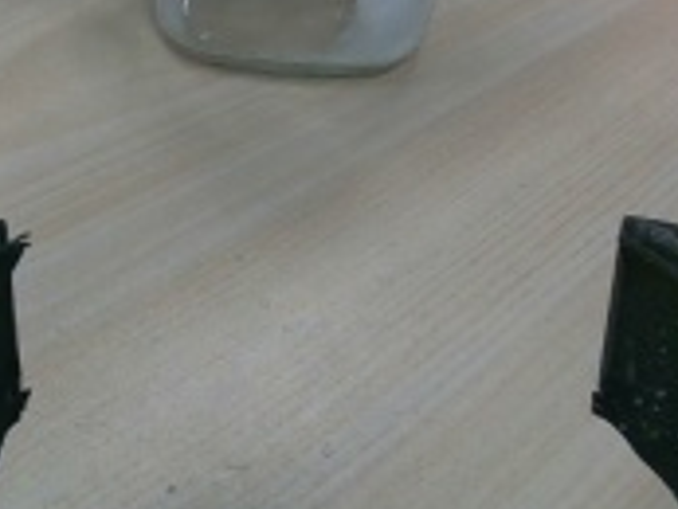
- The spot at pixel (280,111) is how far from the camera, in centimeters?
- 20.3 centimeters from the camera.
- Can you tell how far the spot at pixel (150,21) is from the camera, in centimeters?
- Somewhere near 21.5 centimeters.
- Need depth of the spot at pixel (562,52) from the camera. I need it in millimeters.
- It's about 240 millimeters away.
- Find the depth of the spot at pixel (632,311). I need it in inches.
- Approximately 3.8 inches.
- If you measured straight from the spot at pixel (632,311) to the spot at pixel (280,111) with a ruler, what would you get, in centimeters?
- I get 12.3 centimeters.
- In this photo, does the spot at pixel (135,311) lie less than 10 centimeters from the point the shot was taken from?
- No.
